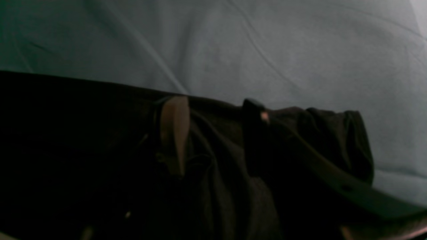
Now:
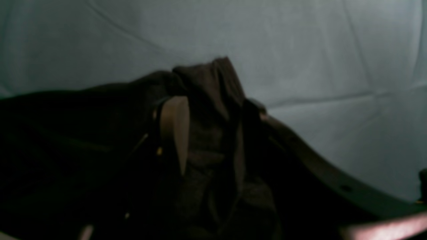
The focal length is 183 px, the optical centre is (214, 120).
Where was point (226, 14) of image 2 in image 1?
[356, 72]
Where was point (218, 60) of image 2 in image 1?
[351, 114]
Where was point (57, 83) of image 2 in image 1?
[218, 94]
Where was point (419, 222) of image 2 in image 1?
on the gripper
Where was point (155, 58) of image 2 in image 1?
[290, 95]
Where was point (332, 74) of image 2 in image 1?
out of view
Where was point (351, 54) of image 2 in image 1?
out of view
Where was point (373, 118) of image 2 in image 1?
out of view
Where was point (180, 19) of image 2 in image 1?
[316, 68]
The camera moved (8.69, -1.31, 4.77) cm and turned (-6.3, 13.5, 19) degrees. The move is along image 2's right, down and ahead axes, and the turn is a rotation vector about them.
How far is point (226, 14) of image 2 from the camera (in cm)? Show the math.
Same point in image 1: (356, 72)
Lens distortion: small
With the camera's turn undone = (356, 72) rotated by (6.3, -13.5, -19) degrees = (279, 24)
Shift in x = 279 - 226 = 53 px
Pixels from centre = 279 - 214 = 65 px
Depth = (focal length · move right - pixels from centre · move ahead) / shift = (183 · 8.69 - 65 · 4.77) / 53 = (1590.27 - 310.05) / 53 = 1280.22 / 53 = 24.2 cm
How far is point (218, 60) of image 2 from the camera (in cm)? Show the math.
Same point in image 1: (351, 114)
Lens distortion: small
With the camera's turn undone = (351, 114) rotated by (6.3, -13.5, -19) degrees = (284, 63)
Shift in x = 284 - 218 = 66 px
Pixels from centre = 284 - 214 = 70 px
Depth = (focal length · move right - pixels from centre · move ahead) / shift = (183 · 8.69 - 70 · 4.77) / 66 = (1590.27 - 333.9) / 66 = 1256.37 / 66 = 19.0 cm
